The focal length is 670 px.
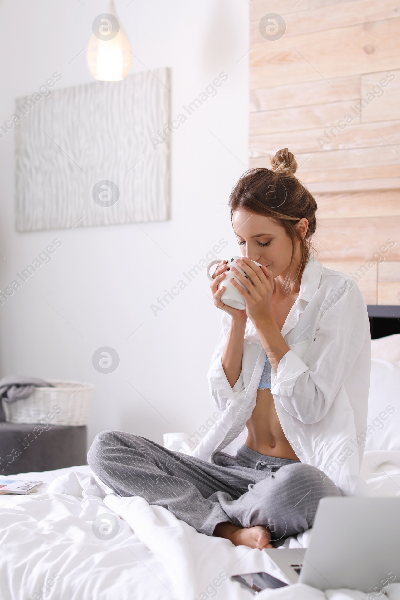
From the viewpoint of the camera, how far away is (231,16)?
2.83 meters

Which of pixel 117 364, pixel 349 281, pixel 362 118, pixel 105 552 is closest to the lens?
pixel 105 552

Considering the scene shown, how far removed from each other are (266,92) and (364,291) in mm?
899

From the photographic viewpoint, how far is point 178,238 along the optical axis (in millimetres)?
3052

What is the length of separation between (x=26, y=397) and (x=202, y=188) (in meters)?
1.20

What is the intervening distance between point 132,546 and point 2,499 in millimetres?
441

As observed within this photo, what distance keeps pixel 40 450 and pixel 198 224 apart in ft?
3.88

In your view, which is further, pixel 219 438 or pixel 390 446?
pixel 390 446

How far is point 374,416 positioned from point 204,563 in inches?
41.7

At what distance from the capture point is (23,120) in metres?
3.62

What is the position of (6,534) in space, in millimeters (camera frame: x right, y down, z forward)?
(-361, 437, 1260)

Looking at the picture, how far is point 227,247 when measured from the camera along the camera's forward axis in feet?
9.39

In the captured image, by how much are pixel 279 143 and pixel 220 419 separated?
4.54ft

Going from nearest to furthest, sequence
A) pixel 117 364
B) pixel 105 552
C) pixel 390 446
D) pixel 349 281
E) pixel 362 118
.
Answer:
pixel 105 552 → pixel 349 281 → pixel 390 446 → pixel 362 118 → pixel 117 364

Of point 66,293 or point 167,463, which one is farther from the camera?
point 66,293

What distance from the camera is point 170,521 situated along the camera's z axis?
1.28m

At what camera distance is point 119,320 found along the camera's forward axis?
3273mm

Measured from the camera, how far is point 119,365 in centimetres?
328

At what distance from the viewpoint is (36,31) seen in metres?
3.54

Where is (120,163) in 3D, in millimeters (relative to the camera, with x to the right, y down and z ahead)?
(-387, -666, 3241)

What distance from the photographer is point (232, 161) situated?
2.86 metres

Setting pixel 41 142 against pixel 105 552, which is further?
pixel 41 142

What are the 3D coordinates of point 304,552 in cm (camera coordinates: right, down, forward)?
(18, 44, 118)
